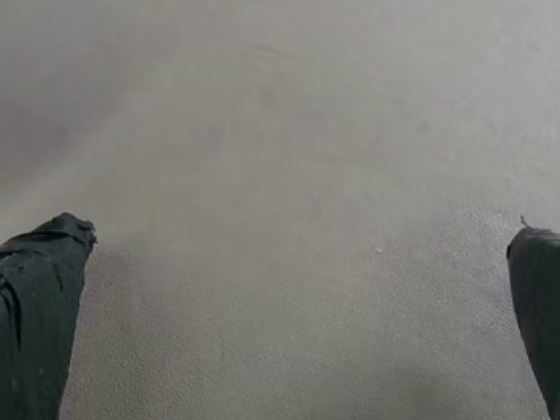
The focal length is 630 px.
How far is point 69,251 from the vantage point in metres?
0.085

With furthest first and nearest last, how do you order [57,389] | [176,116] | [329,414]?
[176,116] > [329,414] > [57,389]

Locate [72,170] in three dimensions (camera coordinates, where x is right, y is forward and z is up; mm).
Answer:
(-42, 123, 8)

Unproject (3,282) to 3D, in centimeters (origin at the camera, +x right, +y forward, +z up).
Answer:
(-3.0, 6.7, -0.8)

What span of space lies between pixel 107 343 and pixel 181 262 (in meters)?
0.020

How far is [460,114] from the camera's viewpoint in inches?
5.76

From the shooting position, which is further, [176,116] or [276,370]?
[176,116]

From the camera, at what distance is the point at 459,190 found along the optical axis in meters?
0.133

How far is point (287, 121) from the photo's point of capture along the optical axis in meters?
0.139

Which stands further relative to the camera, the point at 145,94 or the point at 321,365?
the point at 145,94

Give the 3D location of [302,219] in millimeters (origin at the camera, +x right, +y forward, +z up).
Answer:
(4, 124, -2)

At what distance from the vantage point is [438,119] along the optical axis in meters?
0.145

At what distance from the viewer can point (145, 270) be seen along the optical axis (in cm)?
11.2

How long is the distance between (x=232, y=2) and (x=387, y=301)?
8.9cm

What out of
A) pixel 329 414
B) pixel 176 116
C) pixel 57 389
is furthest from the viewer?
pixel 176 116

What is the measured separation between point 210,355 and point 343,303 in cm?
2.6

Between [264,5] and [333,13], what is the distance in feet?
0.059

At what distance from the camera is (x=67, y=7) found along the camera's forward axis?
0.498ft

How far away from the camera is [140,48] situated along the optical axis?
14.6cm

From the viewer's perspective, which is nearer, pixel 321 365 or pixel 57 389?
pixel 57 389

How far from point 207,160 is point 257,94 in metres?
0.023

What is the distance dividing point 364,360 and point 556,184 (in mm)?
61

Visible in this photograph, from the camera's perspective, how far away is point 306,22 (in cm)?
15.9
